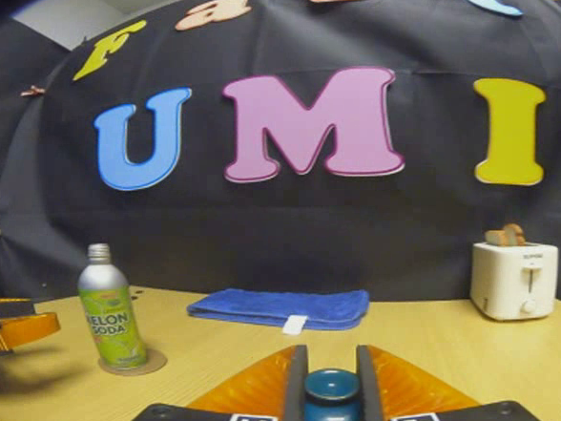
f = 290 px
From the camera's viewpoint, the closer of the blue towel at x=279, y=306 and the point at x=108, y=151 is the blue towel at x=279, y=306.
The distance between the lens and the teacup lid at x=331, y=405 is 8.5 centimeters.
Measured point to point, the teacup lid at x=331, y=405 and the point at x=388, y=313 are 45.2 centimeters apart.
